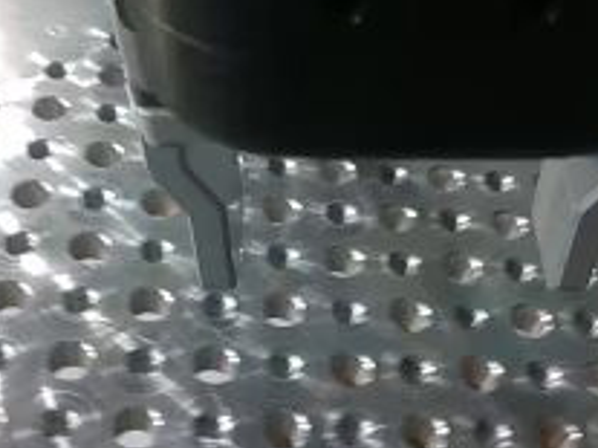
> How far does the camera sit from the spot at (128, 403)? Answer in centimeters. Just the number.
17.2
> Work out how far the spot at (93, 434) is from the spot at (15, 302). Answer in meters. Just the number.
0.035
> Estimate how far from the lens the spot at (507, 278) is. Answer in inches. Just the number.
8.0
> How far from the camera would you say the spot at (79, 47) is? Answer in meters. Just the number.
0.235
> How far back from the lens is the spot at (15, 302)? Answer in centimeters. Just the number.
18.3
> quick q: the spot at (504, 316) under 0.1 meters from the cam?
No
